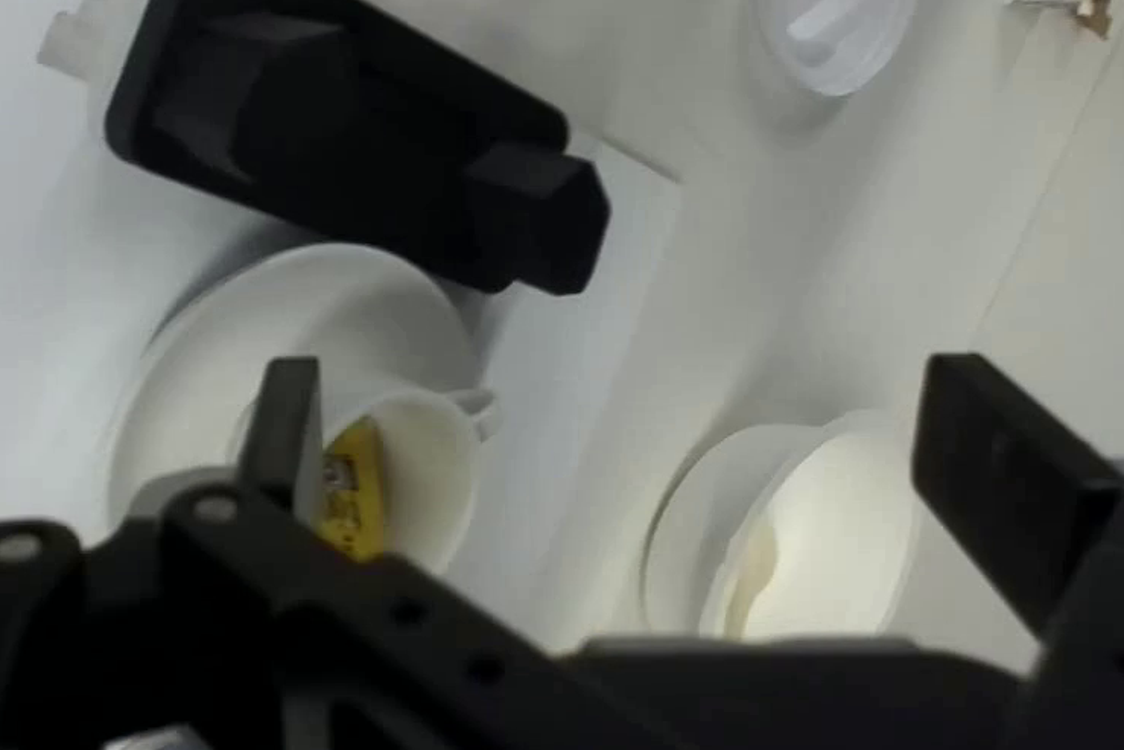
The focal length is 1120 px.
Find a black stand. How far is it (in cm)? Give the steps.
Position in the image: (377, 125)
Opposite edges: (135, 30), (609, 209)
Size in the image = √((609 − 135)² + (209 − 30)²) = 507 px
Physical size ≈ 13.5 cm
Distance = focal length × physical size / size in the image = 1120 × 13.5 / 507 = 29.8 cm
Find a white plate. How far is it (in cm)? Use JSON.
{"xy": [301, 308], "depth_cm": 30.4}
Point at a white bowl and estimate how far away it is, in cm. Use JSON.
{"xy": [834, 551], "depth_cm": 50.3}
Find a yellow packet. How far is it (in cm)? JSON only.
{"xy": [355, 492], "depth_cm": 29.4}
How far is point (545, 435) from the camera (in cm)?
41.1
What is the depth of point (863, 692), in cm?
9.1
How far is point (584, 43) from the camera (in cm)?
36.8
